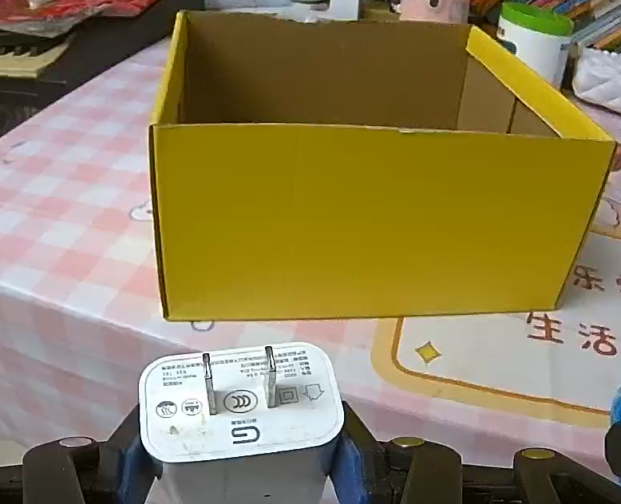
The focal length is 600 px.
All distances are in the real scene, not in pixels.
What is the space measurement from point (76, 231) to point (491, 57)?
331 millimetres

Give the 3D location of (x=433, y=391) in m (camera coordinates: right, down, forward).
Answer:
(0.065, 0.072, 0.301)

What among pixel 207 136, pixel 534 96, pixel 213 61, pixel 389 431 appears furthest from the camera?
pixel 213 61

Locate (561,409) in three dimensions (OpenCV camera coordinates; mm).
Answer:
(138, 83, 296)

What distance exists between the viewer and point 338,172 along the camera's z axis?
279 millimetres

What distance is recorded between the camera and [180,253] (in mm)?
296

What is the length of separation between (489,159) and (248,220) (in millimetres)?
123

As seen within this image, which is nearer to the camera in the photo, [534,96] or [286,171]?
[286,171]

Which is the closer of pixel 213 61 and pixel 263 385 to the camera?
pixel 263 385

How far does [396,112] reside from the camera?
0.494m

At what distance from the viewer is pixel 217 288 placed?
0.313m

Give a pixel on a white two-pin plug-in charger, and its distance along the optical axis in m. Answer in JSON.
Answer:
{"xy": [240, 424], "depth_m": 0.118}

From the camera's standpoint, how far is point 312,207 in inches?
11.36

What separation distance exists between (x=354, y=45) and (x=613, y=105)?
1.334 feet

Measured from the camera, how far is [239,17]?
0.431 metres

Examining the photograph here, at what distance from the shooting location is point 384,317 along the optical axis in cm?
34.2

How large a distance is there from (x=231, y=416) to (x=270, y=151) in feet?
0.551

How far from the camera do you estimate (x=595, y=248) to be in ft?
1.394
